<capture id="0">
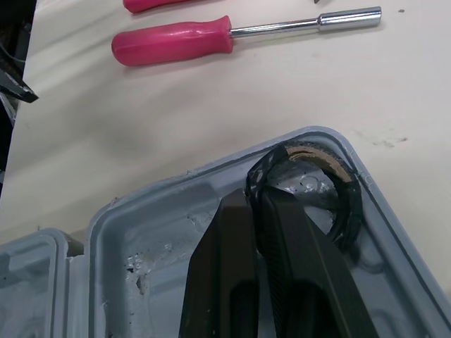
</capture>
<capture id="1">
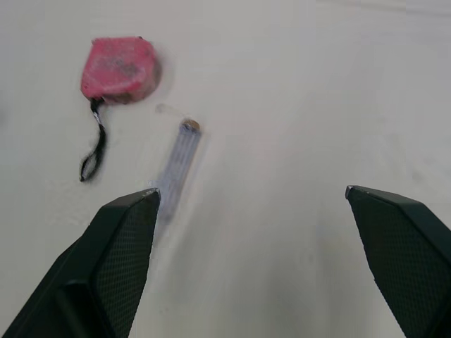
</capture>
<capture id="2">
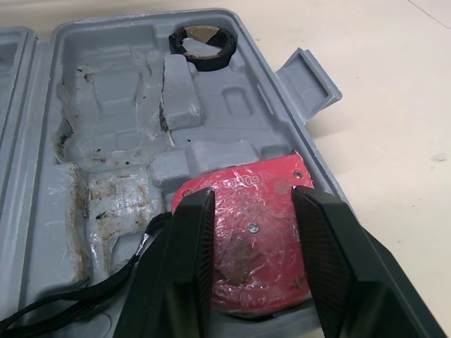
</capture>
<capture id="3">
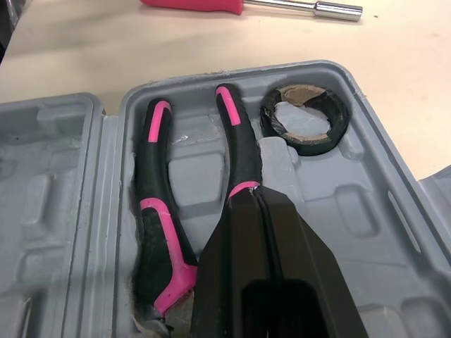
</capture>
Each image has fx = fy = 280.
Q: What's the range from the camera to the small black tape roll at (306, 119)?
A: 0.145 metres
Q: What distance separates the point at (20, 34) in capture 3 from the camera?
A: 0.234 metres
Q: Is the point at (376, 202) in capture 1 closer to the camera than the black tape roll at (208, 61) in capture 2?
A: yes
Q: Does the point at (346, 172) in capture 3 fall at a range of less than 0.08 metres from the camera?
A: no
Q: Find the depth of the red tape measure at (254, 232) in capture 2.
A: 0.096 metres
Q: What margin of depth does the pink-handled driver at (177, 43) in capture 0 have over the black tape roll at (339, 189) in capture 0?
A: 0.085 metres
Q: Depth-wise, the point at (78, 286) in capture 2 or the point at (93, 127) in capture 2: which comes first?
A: the point at (78, 286) in capture 2
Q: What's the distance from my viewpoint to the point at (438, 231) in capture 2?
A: 0.133 metres
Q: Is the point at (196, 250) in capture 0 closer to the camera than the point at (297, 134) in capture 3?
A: yes
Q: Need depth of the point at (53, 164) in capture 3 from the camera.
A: 0.145 metres
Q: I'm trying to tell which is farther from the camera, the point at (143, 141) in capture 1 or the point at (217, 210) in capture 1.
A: the point at (143, 141) in capture 1
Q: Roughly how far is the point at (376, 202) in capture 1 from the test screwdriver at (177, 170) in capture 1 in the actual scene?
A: 0.133 metres
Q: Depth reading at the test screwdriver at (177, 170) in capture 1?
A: 0.189 metres
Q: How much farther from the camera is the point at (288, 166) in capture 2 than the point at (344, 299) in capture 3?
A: 0.059 metres
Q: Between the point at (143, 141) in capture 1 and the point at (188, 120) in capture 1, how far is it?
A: 0.037 metres
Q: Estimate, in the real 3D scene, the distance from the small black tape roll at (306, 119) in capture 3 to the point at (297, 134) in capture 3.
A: 0.014 metres
